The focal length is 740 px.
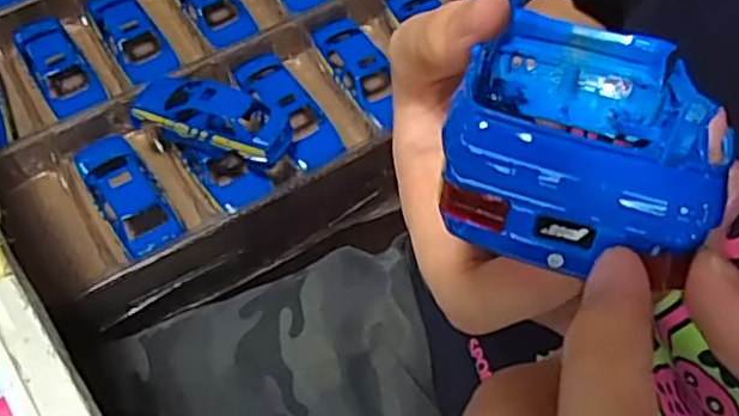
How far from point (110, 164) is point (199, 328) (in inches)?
6.27

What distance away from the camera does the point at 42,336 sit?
328 millimetres

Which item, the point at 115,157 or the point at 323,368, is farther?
the point at 115,157

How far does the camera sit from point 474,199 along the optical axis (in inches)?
4.99

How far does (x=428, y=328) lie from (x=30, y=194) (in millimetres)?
359

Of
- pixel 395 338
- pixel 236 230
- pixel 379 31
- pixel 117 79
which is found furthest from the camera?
pixel 379 31

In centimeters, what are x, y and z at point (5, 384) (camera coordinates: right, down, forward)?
(-15.6, 7.6, 31.6)

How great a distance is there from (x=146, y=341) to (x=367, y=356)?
169 millimetres

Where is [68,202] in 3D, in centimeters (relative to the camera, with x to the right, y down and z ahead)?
(-25.1, -0.4, 61.6)

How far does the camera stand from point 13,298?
1.098 feet

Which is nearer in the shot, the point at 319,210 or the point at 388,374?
the point at 388,374

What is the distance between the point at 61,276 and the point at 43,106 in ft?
0.527

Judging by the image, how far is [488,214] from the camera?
0.414 feet

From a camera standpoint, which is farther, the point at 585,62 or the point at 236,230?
the point at 236,230

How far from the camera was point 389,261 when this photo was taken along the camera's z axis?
54.2cm

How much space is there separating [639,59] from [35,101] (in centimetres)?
57.2

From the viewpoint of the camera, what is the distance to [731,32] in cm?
24.5

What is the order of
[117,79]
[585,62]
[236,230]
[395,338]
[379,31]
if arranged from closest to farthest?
[585,62]
[395,338]
[236,230]
[117,79]
[379,31]

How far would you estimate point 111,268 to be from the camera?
1.833 feet

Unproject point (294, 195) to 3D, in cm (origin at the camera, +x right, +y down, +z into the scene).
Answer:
(-6.0, -1.0, 59.1)

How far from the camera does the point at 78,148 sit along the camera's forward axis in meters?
0.633

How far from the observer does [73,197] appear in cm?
61.4

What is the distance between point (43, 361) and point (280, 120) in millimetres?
317
